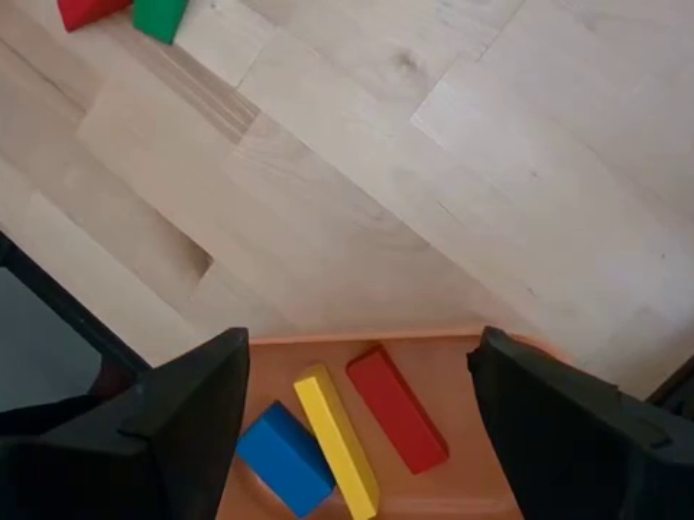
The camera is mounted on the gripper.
> My camera shows the orange tray at (464,419); should I move up or down in this frame to point straight at it?
Down.
> How far does the orange tray at (464,419) sit to either side of the jaws?
Right: 76 mm.
> How far is it, along the gripper's heading, from the fingertips to the orange tray at (464,419)?
136 mm.
